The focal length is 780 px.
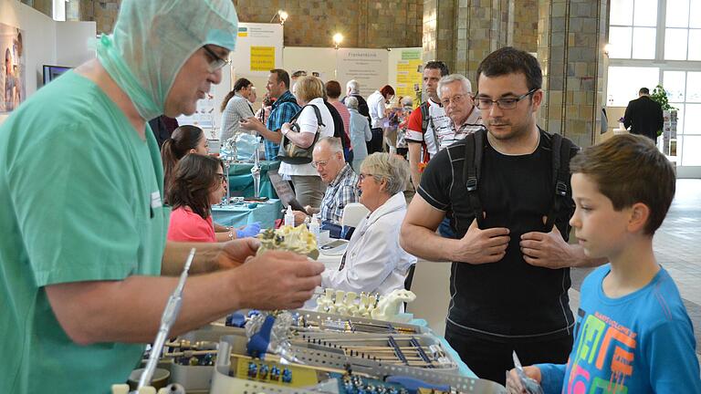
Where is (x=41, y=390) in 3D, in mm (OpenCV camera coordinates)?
(-579, 364, 1459)

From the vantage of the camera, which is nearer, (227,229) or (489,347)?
(489,347)

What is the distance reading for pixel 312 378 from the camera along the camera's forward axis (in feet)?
5.80

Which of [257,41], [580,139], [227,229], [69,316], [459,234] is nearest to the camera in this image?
[69,316]

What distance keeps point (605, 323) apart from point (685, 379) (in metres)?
0.27

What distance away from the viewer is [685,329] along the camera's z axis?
5.84ft

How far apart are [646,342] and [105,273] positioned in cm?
122

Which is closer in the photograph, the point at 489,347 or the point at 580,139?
the point at 489,347

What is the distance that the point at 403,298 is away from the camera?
2803 millimetres

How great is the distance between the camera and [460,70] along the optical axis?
14188 millimetres

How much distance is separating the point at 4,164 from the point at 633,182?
1.44m

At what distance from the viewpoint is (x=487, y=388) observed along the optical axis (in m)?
1.84

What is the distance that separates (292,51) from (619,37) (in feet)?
28.3

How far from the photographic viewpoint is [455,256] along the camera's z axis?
272cm

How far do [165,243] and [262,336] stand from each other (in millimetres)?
338

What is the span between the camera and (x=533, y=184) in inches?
106

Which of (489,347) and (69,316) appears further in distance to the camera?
(489,347)

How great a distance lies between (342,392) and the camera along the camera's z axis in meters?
1.77

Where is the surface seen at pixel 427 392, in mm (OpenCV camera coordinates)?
(183, 466, 1851)

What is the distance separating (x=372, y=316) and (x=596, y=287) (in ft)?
2.96

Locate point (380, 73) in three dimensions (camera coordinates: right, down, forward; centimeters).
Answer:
(83, -344, 2167)

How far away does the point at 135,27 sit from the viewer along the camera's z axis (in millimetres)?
1500

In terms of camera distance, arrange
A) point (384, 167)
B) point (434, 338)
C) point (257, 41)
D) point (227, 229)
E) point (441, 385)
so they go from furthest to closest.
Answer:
point (257, 41), point (227, 229), point (384, 167), point (434, 338), point (441, 385)
